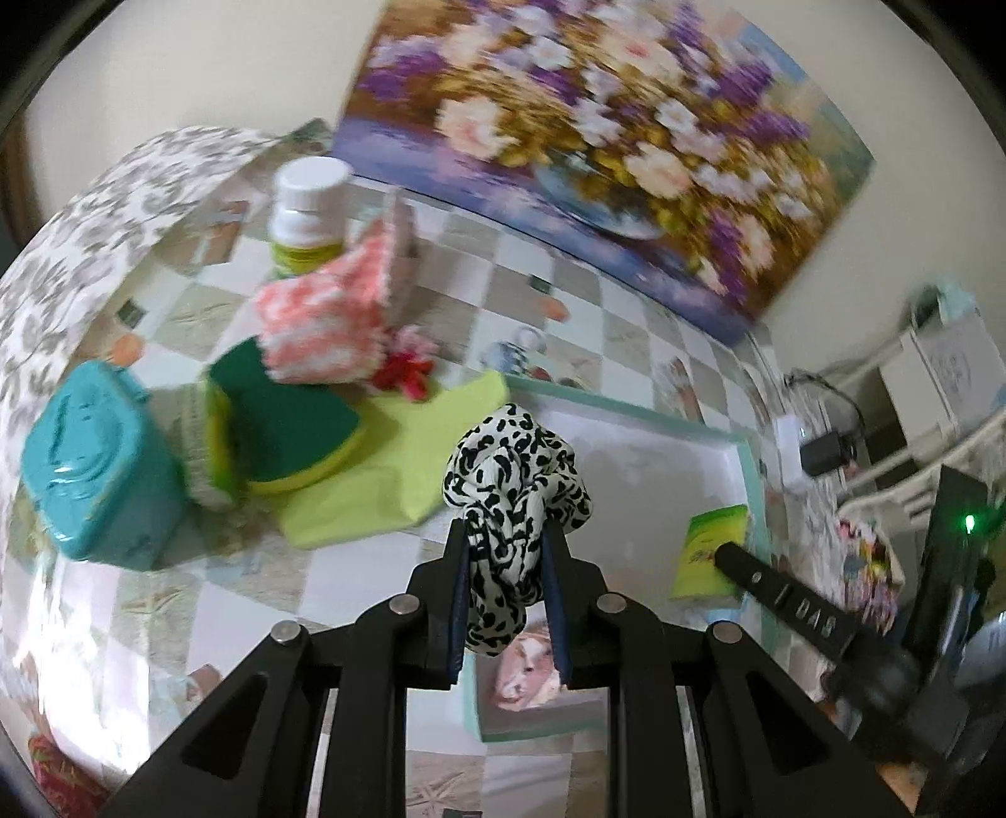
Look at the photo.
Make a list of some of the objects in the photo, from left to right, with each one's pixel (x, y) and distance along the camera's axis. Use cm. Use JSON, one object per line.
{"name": "green sponge", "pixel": [286, 437], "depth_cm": 18.8}
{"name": "white pill bottle", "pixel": [307, 228], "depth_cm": 20.2}
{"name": "pink checkered cloth", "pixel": [331, 323], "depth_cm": 18.8}
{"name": "yellow-green cloth", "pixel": [392, 479], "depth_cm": 22.9}
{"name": "white tray", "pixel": [646, 473], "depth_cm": 30.8}
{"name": "green packet", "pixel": [697, 575], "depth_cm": 19.3}

